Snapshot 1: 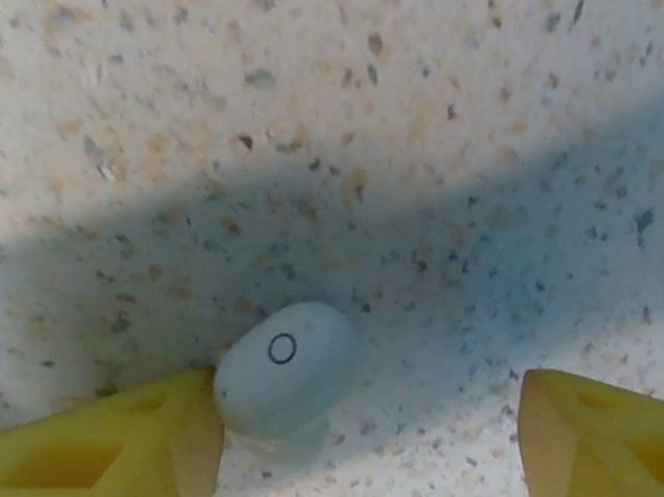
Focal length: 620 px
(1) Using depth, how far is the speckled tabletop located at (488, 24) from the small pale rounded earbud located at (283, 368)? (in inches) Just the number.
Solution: 2
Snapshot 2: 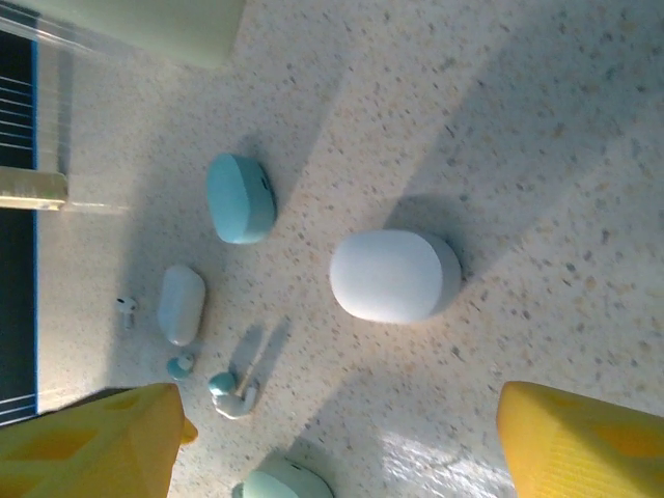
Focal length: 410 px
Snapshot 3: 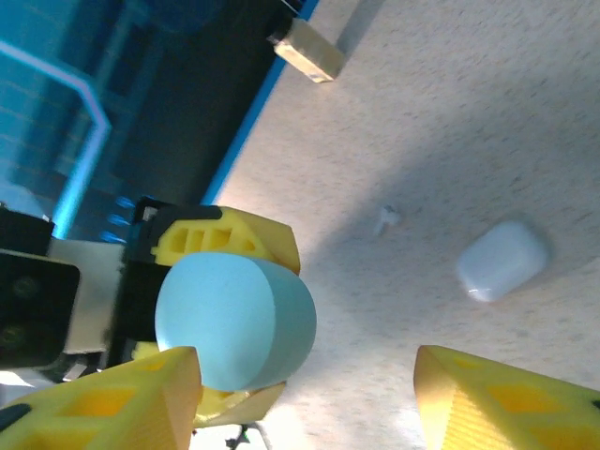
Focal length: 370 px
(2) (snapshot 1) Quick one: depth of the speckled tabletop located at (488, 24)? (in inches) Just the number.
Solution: 3
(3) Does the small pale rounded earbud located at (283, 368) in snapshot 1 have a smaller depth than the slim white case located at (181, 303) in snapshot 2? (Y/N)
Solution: Y.
